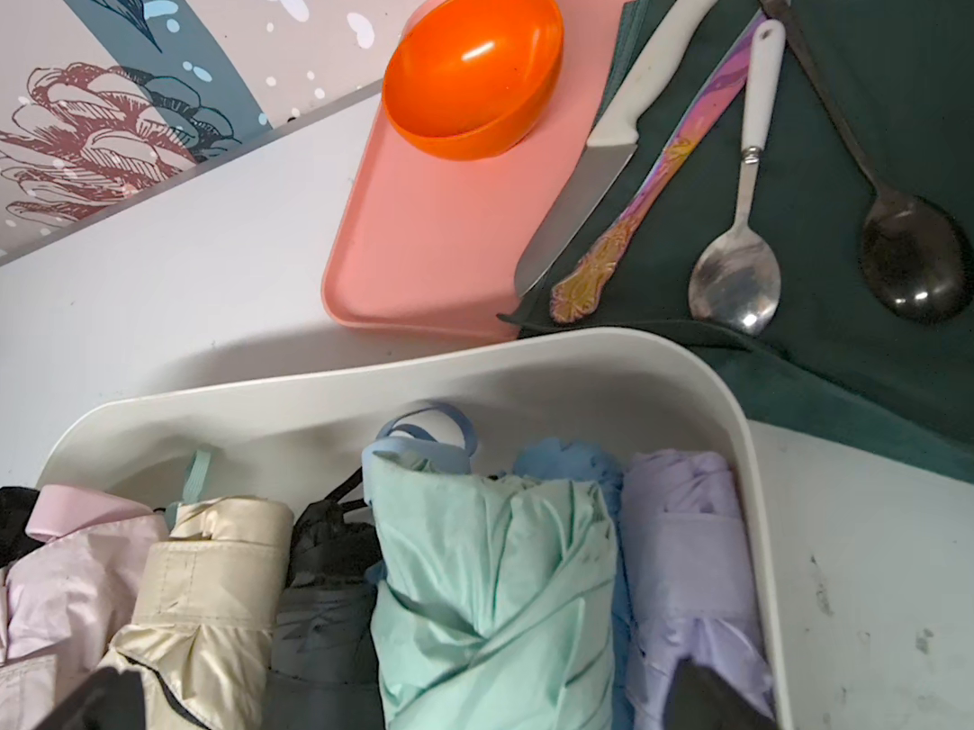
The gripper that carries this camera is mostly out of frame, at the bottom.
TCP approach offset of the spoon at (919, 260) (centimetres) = 18.5
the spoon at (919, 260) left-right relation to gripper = right
